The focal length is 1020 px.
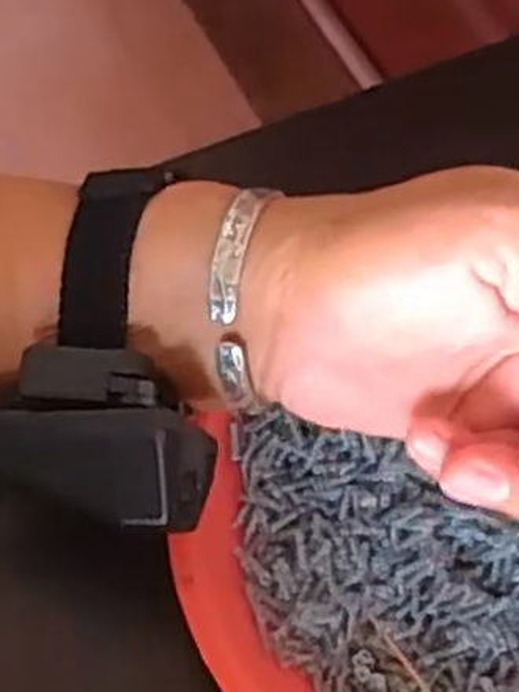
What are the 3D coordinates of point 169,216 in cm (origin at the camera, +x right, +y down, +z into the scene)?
(-2.4, -3.3, 26.7)

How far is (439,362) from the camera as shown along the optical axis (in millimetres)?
263

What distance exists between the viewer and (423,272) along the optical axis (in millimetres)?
235

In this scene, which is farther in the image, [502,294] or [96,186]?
[96,186]

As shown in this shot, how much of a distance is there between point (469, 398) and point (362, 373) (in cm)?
3.3

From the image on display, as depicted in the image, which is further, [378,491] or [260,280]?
[378,491]

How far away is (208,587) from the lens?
0.970 feet

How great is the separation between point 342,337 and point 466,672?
119 millimetres

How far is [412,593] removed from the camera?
315 mm

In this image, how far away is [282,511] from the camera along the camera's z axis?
0.322m

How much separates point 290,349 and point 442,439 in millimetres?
46

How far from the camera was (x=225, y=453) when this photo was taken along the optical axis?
32.4 centimetres

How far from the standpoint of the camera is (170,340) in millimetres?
271

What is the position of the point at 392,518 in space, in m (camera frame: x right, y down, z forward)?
(0.042, 0.055, 0.323)

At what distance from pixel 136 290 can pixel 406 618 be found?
0.134 metres

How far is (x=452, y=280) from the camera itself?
0.766 ft

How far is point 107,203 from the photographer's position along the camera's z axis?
0.276 m

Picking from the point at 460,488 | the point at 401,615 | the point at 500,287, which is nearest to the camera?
the point at 500,287

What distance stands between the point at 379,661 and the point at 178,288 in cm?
13.0

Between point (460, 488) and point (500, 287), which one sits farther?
point (460, 488)

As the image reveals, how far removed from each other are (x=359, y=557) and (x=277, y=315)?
0.100 m

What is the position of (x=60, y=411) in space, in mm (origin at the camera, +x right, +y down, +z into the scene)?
(-51, 17, 260)

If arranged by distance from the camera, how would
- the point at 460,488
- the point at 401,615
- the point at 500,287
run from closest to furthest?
the point at 500,287 → the point at 460,488 → the point at 401,615
